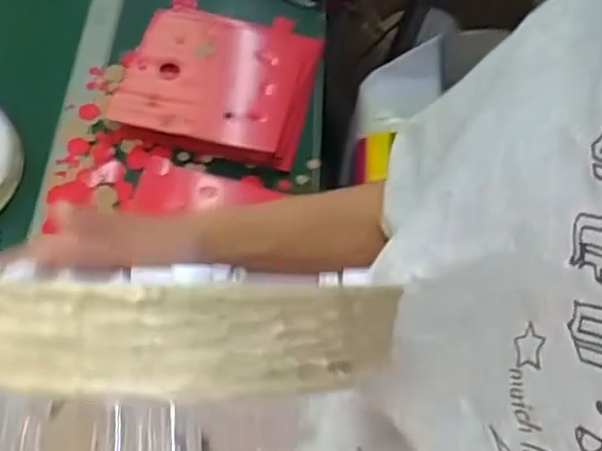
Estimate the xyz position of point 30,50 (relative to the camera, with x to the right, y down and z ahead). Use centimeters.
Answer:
(-57.2, -37.3, 128.3)

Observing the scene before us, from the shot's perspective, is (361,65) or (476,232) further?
(361,65)

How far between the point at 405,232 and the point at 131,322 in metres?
0.218

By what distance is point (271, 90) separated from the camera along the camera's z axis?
837 millimetres

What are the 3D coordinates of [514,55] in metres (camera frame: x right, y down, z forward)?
(0.099, -0.081, 0.336)

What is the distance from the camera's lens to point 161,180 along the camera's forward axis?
29.47 inches

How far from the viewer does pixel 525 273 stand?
28.5 centimetres

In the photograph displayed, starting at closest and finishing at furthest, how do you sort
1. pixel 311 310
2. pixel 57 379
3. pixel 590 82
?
pixel 57 379, pixel 311 310, pixel 590 82

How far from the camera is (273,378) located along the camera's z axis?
0.632ft

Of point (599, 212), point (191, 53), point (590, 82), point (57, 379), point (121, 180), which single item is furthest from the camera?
point (191, 53)

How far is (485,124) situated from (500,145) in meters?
0.020

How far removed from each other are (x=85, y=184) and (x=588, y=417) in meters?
0.637

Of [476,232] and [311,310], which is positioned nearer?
[311,310]

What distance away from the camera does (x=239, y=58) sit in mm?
875

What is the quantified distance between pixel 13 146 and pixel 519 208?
66.5 cm

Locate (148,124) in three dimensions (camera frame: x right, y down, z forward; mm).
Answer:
(-197, -130, 802)

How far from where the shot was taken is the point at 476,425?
0.945 feet

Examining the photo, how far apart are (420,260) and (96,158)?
0.566 m

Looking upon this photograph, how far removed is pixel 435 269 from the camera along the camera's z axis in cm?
33.9

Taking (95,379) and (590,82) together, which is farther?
(590,82)

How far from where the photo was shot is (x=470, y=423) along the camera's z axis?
11.44 inches

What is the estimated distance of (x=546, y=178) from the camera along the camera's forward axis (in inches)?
11.41

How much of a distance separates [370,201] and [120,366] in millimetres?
302
